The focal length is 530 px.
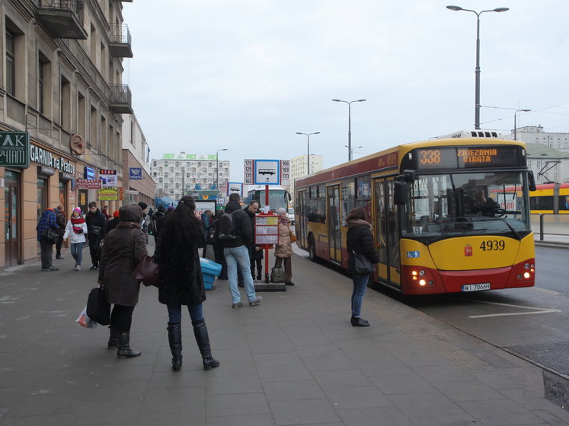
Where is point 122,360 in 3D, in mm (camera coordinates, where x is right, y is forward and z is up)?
(-1755, 5711, -1603)

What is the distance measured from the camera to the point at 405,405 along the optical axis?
4.40m

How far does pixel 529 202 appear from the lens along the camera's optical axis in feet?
30.6

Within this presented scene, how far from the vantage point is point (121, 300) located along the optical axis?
573 centimetres

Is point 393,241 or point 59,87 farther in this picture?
point 59,87

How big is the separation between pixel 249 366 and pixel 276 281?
17.5 feet

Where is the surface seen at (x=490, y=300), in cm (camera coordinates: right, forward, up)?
(391, 992, -167)

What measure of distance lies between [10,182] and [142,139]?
57886 millimetres

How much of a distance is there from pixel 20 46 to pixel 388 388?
14.7 metres

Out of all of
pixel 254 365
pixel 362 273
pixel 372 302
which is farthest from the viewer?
pixel 372 302

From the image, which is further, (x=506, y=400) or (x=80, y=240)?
(x=80, y=240)

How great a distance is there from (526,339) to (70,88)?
62.7ft

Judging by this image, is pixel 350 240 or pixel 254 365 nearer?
pixel 254 365

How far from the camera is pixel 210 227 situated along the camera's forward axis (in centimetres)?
1687

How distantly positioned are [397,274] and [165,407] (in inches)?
230

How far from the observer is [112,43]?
3012cm

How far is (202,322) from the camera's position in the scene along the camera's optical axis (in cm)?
538

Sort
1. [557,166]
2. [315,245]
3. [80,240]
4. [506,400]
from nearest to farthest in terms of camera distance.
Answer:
[506,400] → [80,240] → [315,245] → [557,166]

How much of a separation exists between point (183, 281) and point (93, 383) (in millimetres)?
1248

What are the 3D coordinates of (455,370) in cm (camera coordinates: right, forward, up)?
(177, 539, -162)

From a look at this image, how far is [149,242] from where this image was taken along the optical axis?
2639 cm

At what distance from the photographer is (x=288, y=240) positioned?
1097cm

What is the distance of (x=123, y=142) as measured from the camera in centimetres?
4233
